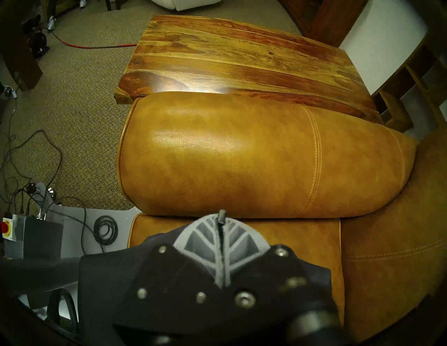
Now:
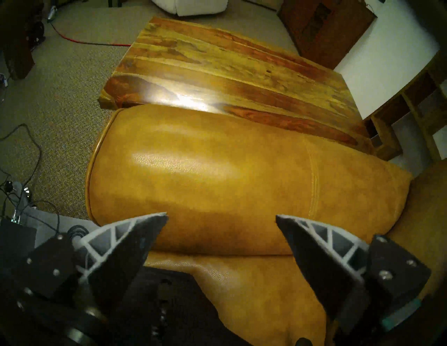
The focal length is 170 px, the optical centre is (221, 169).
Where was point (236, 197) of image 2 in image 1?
[245, 161]
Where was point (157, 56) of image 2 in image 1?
[162, 51]
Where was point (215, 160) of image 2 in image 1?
[225, 131]
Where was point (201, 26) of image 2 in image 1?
[200, 18]
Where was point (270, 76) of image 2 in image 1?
[272, 58]
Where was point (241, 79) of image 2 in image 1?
[245, 63]
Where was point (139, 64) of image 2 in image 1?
[147, 60]
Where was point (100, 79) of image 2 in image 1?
[110, 80]
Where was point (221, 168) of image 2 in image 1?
[230, 137]
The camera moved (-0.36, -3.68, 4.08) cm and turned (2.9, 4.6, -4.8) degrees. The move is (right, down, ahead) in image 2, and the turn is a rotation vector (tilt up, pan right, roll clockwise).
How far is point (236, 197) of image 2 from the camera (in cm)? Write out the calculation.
In image 1: (245, 161)
Lens distortion: small
Without the rotation = (245, 161) rotated by (-2.9, -4.6, 4.8) degrees = (231, 171)
Parallax in y = 171 - 197 = -26 px
Pixels from centre = 171 - 169 = 2 px
Depth = (focal length * move down - pixels from centre * move ahead) / parallax = (170 * (-3.68) - 2 * 4.08) / (-26) = (-625.6 - 8.16) / (-26) = -633.76 / (-26) = 24.4 cm
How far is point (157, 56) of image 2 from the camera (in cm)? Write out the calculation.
In image 1: (162, 51)
Lens distortion: too large to triangulate
Depth by eye: about 58.7 cm
